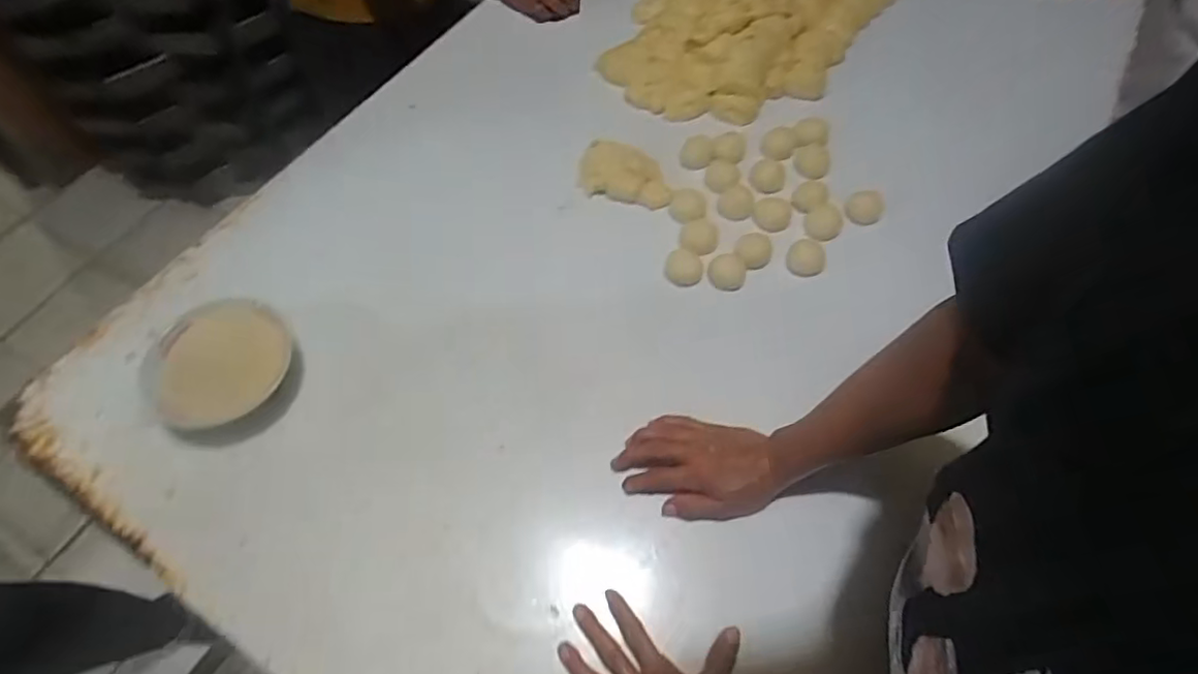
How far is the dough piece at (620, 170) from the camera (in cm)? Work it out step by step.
Endpoints: (578, 167), (672, 190)
Actual span ~ 13.4 cm
Apparent span = sqrt((672 - 578)**2 + (190 - 167)**2) = 97 px
Focal length ~ 610 px
Distance from the camera = focal length * actual span / apparent span = 610 * 13.4 / 97 = 84.3 cm
